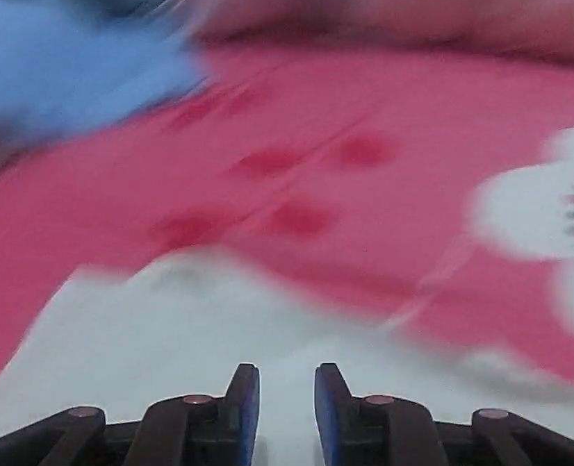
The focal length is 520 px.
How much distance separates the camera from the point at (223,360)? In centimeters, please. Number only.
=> 23
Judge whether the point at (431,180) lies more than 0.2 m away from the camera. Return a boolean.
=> true
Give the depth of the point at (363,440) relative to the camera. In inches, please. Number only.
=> 3
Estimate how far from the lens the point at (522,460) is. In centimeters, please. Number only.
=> 7
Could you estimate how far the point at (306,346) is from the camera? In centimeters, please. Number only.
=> 24
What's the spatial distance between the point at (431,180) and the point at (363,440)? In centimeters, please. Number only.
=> 29
